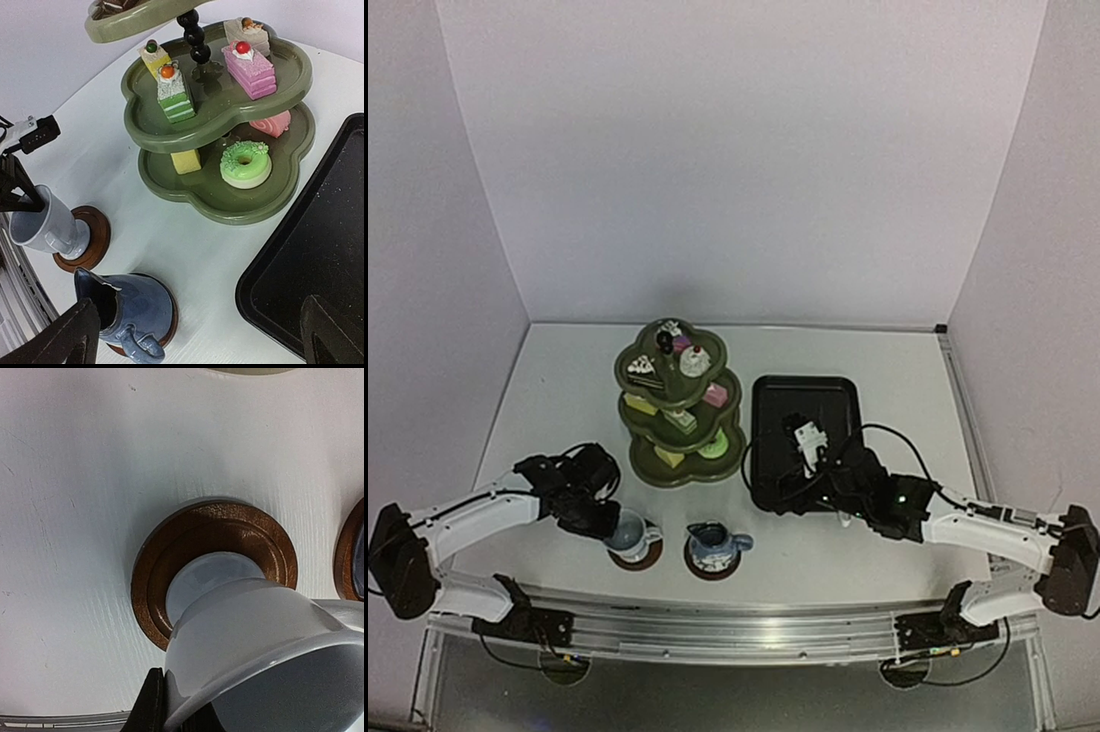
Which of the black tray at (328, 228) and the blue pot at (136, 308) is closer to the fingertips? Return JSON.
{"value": "blue pot"}
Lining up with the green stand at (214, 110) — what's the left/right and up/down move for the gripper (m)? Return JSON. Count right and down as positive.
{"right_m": 0.015, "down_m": -0.040}
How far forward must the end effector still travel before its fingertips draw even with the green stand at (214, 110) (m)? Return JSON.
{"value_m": 0.197}
